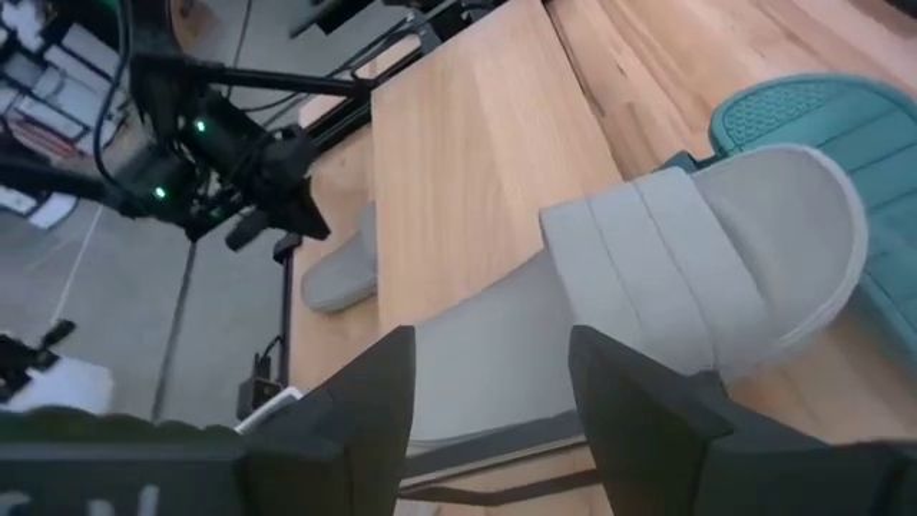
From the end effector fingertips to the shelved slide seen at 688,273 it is 11.5 centimeters.
